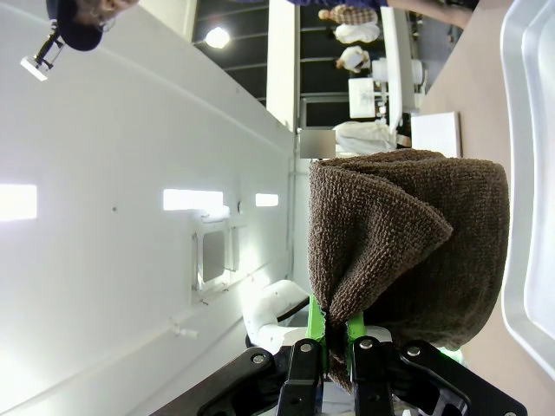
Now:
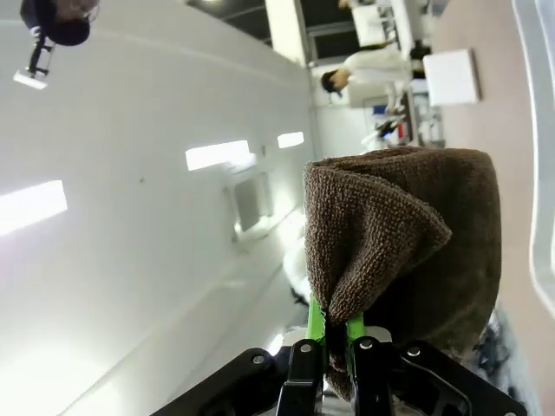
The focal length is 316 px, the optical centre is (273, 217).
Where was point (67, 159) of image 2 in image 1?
[47, 167]
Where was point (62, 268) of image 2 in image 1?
[19, 274]
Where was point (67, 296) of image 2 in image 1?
[18, 304]
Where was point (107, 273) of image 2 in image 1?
[61, 292]
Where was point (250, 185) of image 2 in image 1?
[219, 236]
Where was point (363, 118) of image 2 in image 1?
hidden
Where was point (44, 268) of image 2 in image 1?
[1, 269]
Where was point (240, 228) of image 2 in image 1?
[202, 278]
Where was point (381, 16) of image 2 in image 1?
[375, 90]
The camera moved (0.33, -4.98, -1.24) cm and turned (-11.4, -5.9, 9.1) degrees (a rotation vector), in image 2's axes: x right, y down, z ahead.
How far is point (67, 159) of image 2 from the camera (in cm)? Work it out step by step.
Same point in image 1: (47, 167)
Lens distortion: too large to triangulate
Estimated depth ≈ 154.6 cm
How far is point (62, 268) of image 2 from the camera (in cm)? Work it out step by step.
Same point in image 1: (19, 274)
Lens distortion: too large to triangulate
Estimated depth ≈ 148.7 cm
